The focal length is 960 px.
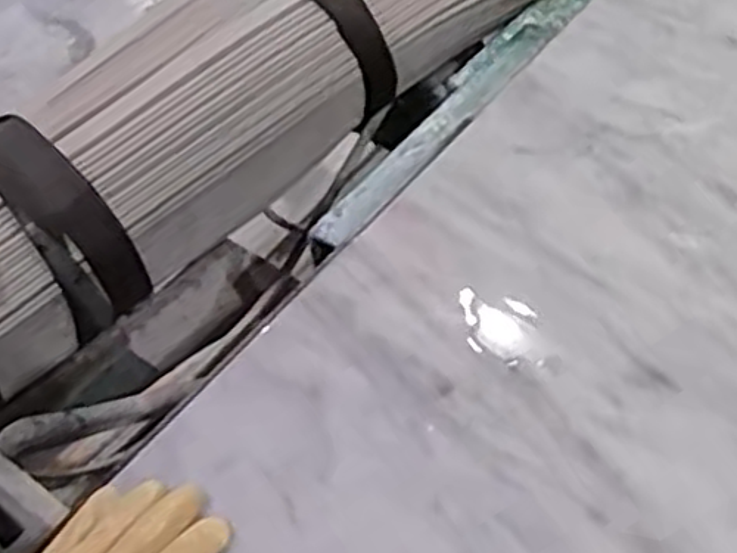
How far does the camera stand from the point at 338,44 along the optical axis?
1.05 metres

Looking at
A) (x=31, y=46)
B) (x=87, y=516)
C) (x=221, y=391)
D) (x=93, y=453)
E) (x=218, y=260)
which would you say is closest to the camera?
(x=87, y=516)

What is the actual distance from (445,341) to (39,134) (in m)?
0.48

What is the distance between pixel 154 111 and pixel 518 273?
1.426 feet

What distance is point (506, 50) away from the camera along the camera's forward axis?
1.00 meters

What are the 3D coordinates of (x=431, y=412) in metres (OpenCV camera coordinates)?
(0.046, 0.099, 0.708)

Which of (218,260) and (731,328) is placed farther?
(218,260)

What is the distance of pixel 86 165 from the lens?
37.48 inches

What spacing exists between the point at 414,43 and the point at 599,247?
0.41m

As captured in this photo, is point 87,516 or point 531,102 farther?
point 531,102

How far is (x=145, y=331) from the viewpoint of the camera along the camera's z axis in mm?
1190

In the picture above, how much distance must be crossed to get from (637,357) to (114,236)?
1.665 feet

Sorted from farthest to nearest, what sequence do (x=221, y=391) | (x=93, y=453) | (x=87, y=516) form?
(x=93, y=453) > (x=221, y=391) > (x=87, y=516)

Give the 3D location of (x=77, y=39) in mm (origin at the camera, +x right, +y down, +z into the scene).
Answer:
(-590, -481, 1932)

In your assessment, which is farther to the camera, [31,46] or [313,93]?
[31,46]

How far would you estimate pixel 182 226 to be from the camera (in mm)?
993

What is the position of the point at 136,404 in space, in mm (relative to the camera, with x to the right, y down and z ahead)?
(-202, 112, 834)

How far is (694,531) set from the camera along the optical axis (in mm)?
651

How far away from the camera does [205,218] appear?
1014 mm

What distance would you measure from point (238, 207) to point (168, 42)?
0.632ft

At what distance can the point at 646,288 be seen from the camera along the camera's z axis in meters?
0.78

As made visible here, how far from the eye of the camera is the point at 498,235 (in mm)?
820

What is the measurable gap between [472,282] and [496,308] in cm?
3.2
